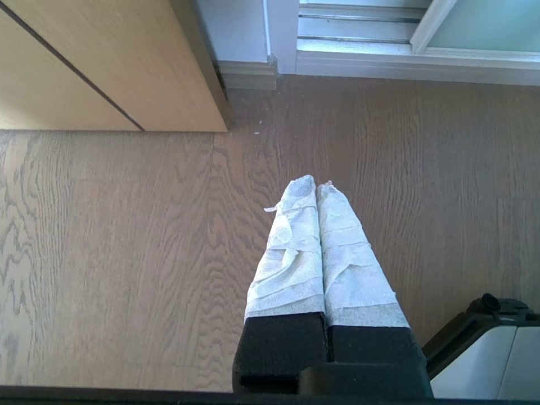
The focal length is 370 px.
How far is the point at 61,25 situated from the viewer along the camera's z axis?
1.206ft

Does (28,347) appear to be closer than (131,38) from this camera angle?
No

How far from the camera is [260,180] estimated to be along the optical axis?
0.684 meters

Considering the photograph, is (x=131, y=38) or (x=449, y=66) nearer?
(x=131, y=38)

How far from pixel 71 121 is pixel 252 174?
32.3cm

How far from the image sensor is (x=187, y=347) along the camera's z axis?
635 millimetres

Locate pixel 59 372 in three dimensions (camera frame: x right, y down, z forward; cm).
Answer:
(-36.5, 29.6, 63.5)

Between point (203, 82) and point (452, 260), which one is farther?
point (452, 260)

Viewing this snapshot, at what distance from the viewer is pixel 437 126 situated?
27.33 inches

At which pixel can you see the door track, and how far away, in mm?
[457, 59], 643 mm

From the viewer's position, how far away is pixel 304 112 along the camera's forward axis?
2.306 ft

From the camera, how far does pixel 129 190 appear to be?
67.3cm

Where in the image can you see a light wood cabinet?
[85,62]

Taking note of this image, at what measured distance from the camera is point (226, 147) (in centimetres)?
69.2

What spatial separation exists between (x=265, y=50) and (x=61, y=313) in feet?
1.892

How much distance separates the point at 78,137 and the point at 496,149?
2.578 ft

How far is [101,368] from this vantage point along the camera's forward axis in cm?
63.3

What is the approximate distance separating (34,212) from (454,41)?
0.791 meters

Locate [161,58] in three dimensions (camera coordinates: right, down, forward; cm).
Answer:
(-12.4, -16.5, 42.4)
